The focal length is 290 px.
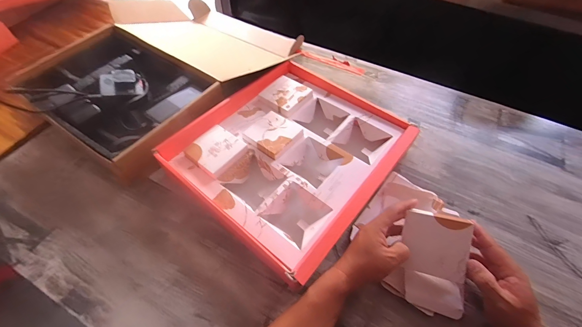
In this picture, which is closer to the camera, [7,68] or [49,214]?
[49,214]

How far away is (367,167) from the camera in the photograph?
1.730ft

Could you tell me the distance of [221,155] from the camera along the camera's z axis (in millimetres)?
527

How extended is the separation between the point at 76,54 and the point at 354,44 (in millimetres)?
1198

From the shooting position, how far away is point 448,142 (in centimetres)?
62.0

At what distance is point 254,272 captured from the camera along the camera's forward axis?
0.46m

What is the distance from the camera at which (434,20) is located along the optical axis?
1043 mm

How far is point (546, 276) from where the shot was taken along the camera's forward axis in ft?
1.52

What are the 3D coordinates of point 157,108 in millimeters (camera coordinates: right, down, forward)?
(-269, -110, 584)

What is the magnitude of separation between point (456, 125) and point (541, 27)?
47.7cm

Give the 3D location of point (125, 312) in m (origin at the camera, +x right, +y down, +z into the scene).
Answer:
(-0.247, 0.222, 0.431)

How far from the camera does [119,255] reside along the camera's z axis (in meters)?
0.48

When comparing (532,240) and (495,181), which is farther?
(495,181)

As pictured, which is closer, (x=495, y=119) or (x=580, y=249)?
(x=580, y=249)

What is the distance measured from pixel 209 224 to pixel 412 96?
0.55 m

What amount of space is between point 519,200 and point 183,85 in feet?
2.33

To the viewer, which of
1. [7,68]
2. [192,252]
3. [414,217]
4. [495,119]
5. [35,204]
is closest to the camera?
[414,217]

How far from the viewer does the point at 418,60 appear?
1.27 meters

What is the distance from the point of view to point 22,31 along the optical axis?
2.728 feet

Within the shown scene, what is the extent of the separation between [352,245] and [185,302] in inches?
10.50

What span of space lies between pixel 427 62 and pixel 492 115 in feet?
2.21

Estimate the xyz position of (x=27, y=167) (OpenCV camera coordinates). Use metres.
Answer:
(-0.534, 0.009, 0.585)

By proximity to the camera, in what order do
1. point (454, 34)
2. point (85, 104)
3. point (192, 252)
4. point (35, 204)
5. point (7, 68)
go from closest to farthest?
point (192, 252), point (35, 204), point (85, 104), point (7, 68), point (454, 34)
